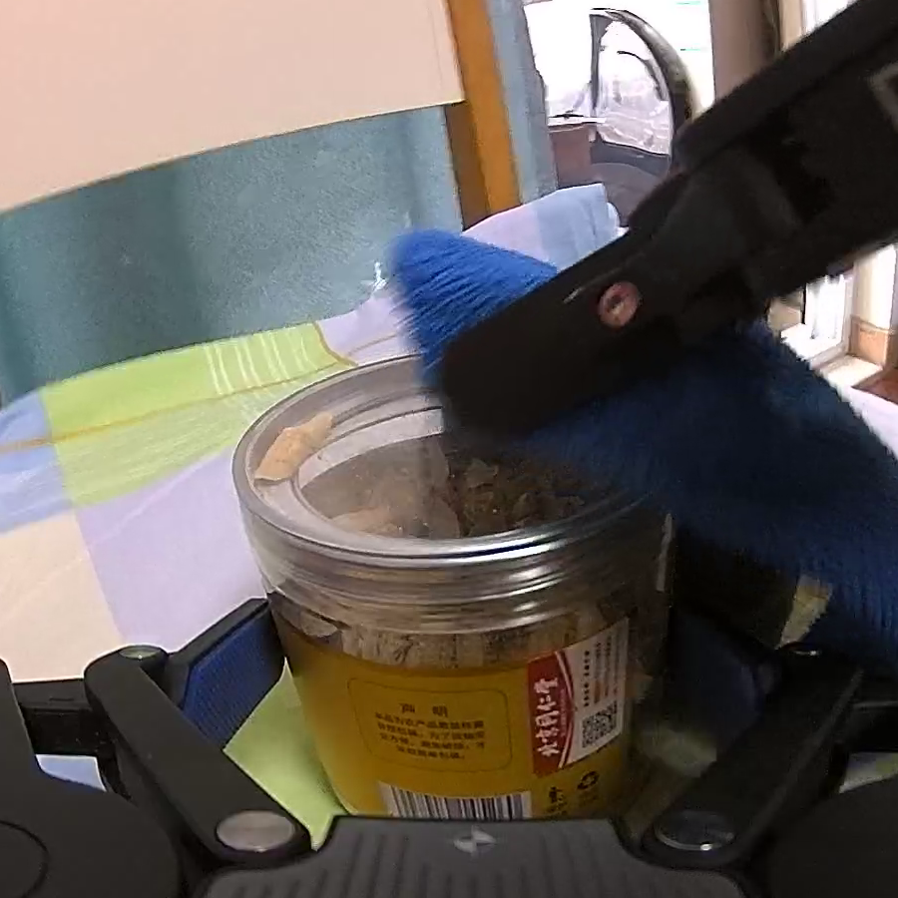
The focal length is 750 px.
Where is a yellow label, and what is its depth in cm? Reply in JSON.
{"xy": [529, 739], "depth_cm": 11.3}
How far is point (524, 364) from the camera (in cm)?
11.2
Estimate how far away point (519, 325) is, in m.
0.111
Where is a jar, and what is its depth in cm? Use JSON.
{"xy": [468, 605], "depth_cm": 10.3}
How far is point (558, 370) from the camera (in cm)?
10.9
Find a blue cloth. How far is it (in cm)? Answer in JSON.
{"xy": [739, 442], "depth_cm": 10.5}
